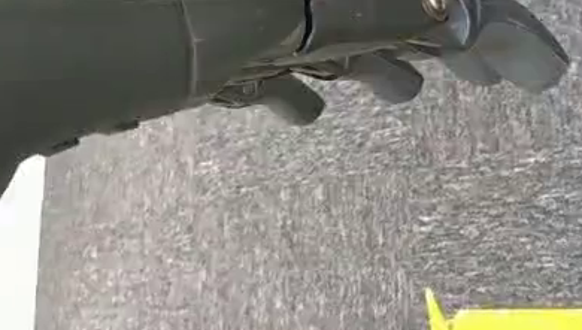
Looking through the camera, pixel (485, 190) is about 27 inches away.
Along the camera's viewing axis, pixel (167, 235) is 46 inches out.
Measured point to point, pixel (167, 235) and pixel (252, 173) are 10 inches apart.
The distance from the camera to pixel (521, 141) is 26 inches.
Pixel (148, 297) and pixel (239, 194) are 12 inches apart.
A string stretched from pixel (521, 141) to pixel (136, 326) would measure 32 inches.
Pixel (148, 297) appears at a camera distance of 46 inches.
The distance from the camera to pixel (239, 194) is 40 inches.
